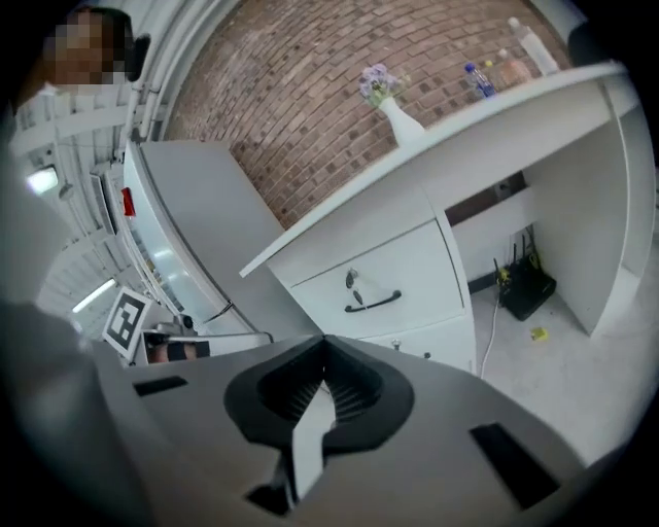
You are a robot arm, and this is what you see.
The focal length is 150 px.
1. Given 100 mm, is the spot at pixel 350,283 nearer the camera than that?
Options: No | Yes
No
2. Given 300 mm, is the spot at pixel 244,317 nearer the camera than that?
Options: No | Yes
No
3. Given 300 mm, is the spot at pixel 344,192 nearer the camera than that?
Options: No | Yes
Yes
4. Given 1000 mm, is the spot at pixel 257,216 nearer the camera than that?
Options: No | Yes
Yes
5. Given 300 mm, is the spot at pixel 407,249 nearer the camera than that?
Options: No | Yes
Yes
6. Given 360 mm, is the spot at pixel 440,195 nearer the camera than that?
Options: No | Yes
Yes
